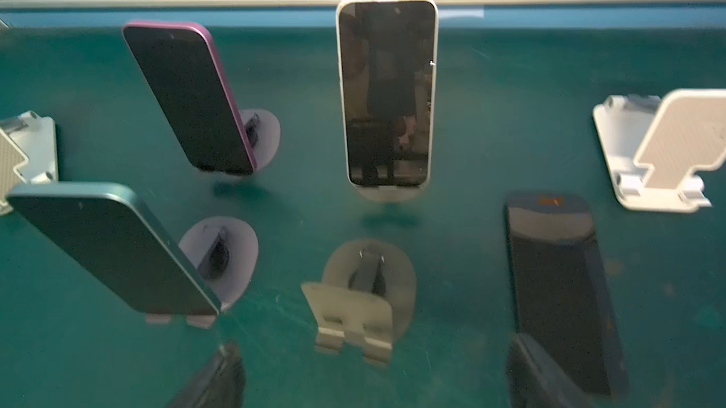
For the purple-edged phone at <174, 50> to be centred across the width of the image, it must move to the right.
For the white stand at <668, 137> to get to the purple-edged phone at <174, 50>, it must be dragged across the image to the left.
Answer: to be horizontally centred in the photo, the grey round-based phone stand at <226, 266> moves right.
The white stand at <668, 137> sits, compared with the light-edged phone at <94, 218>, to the right in the photo.
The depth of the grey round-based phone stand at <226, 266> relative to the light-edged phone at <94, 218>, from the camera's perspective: farther.
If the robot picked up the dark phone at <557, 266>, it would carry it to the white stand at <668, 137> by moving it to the right in the frame.
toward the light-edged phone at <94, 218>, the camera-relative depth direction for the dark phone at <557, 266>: closer
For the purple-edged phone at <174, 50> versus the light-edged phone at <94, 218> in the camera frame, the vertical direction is up.
